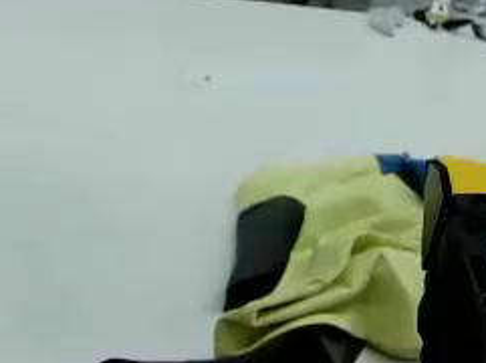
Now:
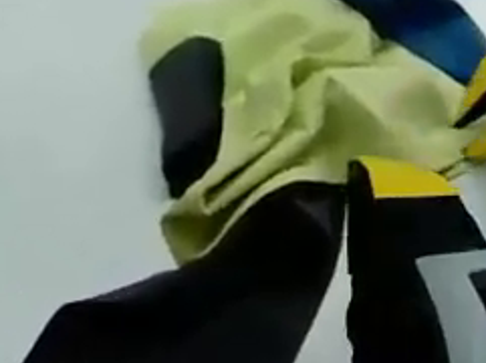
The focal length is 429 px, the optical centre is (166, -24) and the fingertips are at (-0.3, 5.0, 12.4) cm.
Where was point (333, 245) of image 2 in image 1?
out of view
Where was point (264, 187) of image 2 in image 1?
[302, 320]
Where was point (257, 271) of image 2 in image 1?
out of view
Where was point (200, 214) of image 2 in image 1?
[249, 324]
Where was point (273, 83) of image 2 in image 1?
[336, 247]
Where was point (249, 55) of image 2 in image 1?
[324, 221]
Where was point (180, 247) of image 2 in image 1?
[224, 344]
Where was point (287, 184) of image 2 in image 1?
[320, 323]
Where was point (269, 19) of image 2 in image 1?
[350, 196]
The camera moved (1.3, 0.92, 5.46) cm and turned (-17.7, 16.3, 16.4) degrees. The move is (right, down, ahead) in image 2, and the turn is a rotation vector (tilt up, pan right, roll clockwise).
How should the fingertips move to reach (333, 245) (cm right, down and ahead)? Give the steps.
Same point in image 1: out of view, so can't triangulate
Depth by eye: about 14.8 cm
Right of the camera: about 7.2 cm
Down from the camera: about 11.6 cm
From the fingertips = (right, down, depth) - fingertips = (7.2, 11.6, 14.8) - (-0.3, 5.0, 12.4) = (7.5, 6.6, 2.4) cm
Is that point where the fingertips would close? no
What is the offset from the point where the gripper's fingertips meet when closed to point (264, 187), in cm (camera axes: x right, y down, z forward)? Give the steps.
Same point in image 1: (302, 320)
Lens distortion: too large to triangulate
Depth by eye: about 15.3 cm
Right of the camera: about 3.9 cm
Down from the camera: about 8.4 cm
From the fingertips = (right, down, depth) - fingertips = (3.9, 8.4, 15.3) - (-0.3, 5.0, 12.4) = (4.2, 3.4, 2.9) cm
Is that point where the fingertips would close? no
